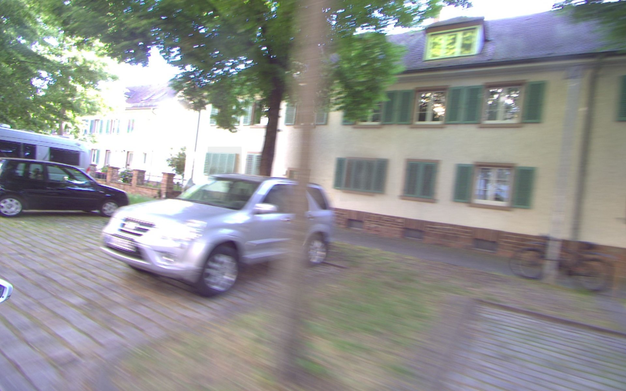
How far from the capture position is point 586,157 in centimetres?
1003

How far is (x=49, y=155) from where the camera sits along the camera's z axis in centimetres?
1245

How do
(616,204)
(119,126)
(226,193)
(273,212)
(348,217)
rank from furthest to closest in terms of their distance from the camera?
(119,126), (348,217), (616,204), (226,193), (273,212)

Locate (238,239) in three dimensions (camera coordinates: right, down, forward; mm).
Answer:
(-1026, 464, 4341)

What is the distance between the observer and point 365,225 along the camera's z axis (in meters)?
13.6

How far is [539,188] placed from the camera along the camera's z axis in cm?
1064

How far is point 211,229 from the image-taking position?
403cm

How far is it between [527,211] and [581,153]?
227cm

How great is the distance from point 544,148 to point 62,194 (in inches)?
577

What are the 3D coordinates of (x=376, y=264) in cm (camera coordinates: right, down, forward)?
(137, 127, 710)

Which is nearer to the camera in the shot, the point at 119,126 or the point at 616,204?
the point at 616,204

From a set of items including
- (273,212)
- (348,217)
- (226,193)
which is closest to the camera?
(273,212)

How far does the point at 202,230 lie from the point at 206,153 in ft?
52.3

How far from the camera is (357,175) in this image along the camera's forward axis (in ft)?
46.9

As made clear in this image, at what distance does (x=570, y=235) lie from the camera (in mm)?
10147

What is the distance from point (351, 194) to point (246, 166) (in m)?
6.24

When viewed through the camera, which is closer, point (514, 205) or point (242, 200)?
point (242, 200)

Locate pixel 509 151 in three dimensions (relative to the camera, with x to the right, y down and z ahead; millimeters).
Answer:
(6753, -1771, 11118)

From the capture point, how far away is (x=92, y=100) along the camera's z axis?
1933cm

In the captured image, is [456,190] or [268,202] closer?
[268,202]

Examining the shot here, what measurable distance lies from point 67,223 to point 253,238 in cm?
638

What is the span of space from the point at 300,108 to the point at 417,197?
11.2m

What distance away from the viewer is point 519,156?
431 inches
